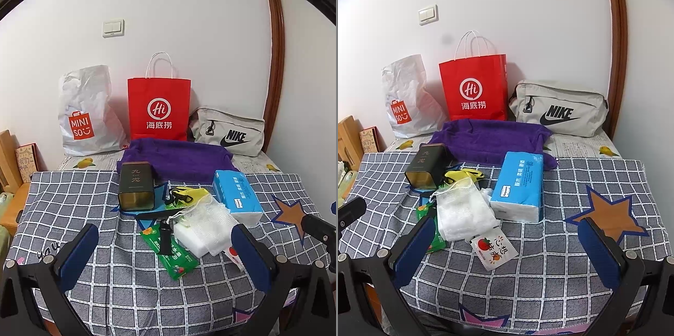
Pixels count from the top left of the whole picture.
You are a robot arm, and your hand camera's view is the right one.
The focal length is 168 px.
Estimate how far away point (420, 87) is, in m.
0.50
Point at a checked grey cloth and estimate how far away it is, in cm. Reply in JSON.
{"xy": [530, 269], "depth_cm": 22.7}
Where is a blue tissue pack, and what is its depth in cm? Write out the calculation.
Position in the image: (520, 185)
Opposite edges: (495, 185), (542, 189)
Apparent size = sqrt((542 - 495)^2 + (189 - 185)^2) = 47 px
True size ≈ 8.9 cm
Distance from the camera = focal length * true size / apparent size = 168 * 8.9 / 47 = 31.8 cm
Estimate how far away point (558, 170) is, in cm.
42.1
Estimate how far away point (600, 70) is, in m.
0.56
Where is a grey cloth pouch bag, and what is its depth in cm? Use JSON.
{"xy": [560, 109], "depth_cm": 53.0}
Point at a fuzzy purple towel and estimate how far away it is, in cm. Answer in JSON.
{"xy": [492, 140], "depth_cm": 54.5}
